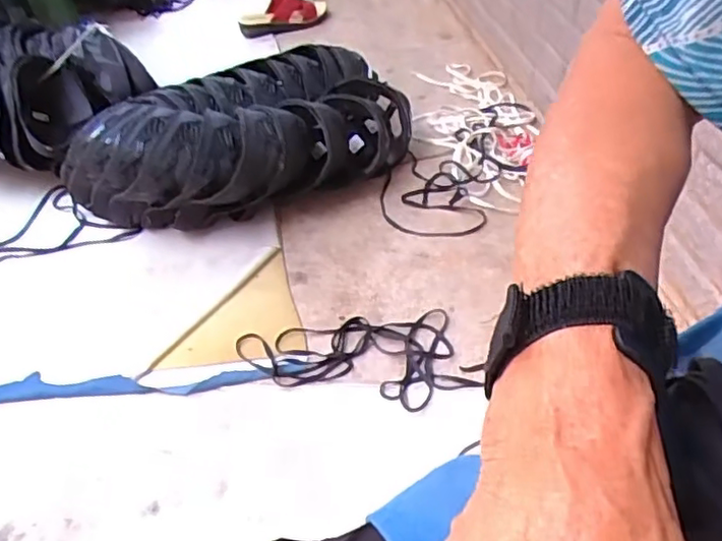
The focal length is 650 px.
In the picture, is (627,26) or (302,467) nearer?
(627,26)

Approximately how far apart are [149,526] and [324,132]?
0.68 meters

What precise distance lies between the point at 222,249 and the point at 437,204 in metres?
0.38

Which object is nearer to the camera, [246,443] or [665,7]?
[665,7]

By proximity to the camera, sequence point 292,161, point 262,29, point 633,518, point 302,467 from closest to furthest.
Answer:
1. point 633,518
2. point 302,467
3. point 292,161
4. point 262,29

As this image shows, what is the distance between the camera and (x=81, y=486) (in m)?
0.76

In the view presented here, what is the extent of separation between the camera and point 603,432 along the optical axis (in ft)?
0.58

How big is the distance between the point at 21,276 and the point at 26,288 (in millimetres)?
24

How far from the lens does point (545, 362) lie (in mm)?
196

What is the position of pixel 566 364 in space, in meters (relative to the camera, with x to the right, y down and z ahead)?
(0.061, 0.028, 0.190)

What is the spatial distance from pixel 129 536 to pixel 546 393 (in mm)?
668

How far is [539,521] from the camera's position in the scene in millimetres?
173

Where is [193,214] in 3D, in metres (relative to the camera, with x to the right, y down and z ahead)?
(-0.273, -0.092, 1.052)

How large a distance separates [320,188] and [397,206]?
0.14 meters

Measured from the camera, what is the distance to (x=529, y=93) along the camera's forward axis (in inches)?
52.84

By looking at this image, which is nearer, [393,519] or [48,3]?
[393,519]

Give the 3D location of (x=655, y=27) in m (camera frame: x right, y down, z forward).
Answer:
(0.117, -0.097, 0.257)

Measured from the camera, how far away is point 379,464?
775 millimetres

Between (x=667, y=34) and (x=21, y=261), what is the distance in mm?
1083

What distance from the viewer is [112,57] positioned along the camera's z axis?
4.442 ft

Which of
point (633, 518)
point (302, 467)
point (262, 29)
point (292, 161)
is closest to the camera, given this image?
point (633, 518)

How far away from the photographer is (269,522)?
730 millimetres

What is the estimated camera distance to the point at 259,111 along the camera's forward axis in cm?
103.9
